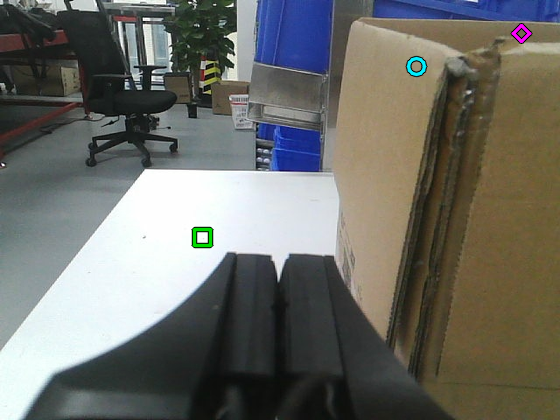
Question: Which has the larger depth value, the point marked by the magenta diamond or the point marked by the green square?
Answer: The farther one is the point marked by the green square.

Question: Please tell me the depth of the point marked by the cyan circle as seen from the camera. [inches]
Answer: About 6.0 inches.

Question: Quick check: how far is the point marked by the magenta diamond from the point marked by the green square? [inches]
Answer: Straight line: 16.2 inches.

